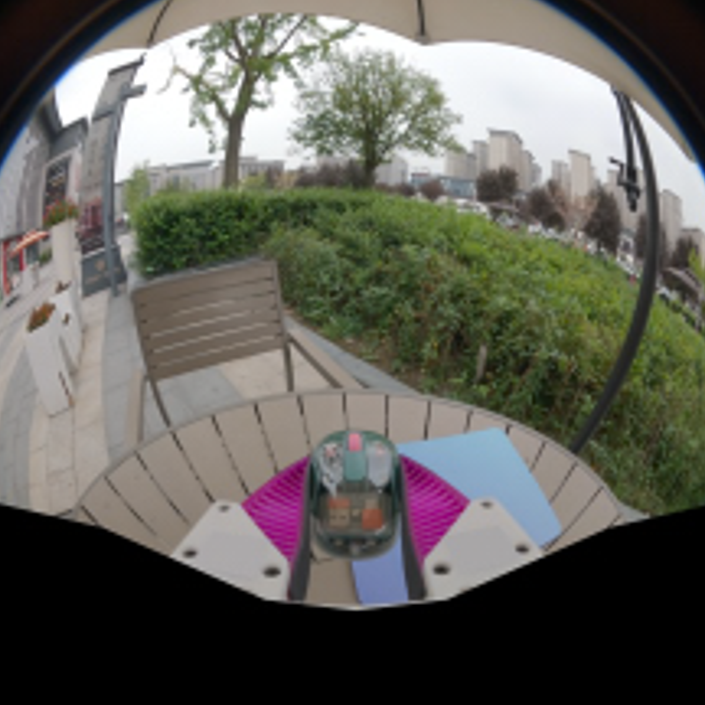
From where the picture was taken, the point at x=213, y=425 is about 15.0 in away.
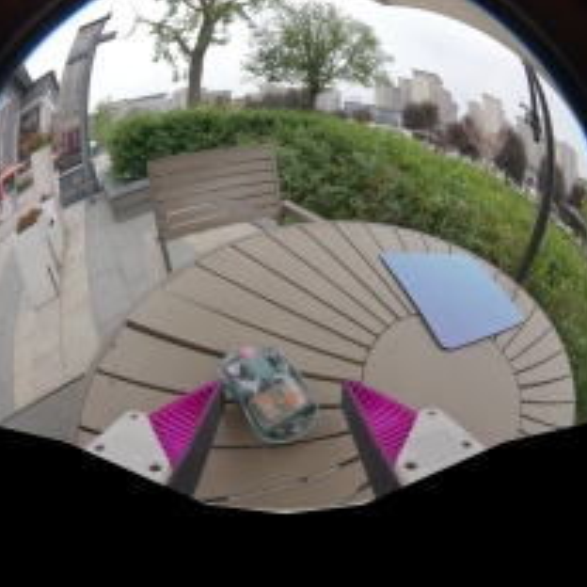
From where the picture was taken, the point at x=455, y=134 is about 134.5 in away.
